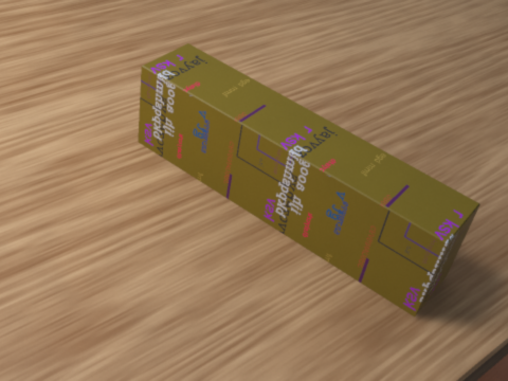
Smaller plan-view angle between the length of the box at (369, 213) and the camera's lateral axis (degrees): 37°
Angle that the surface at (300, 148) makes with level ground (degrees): 1°
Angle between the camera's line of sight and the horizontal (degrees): 41°
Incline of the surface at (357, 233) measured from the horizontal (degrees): 90°
